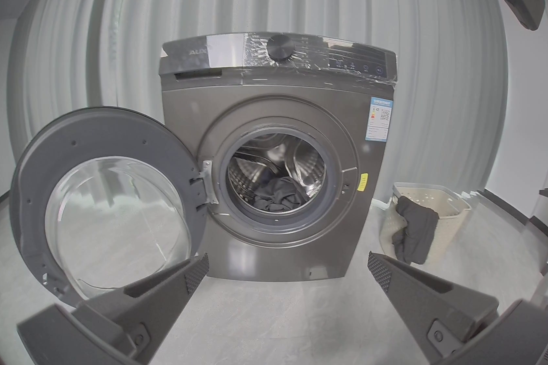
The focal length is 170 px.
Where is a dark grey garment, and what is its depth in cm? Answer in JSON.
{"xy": [281, 195], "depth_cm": 60.2}
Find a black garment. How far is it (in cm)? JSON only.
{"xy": [412, 242], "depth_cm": 54.6}
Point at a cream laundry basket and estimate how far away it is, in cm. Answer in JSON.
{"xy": [436, 197], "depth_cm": 76.0}
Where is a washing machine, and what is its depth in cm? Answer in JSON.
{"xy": [257, 174], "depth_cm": 76.8}
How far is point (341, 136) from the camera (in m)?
0.413
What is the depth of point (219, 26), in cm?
69.7
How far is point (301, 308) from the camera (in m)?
0.533
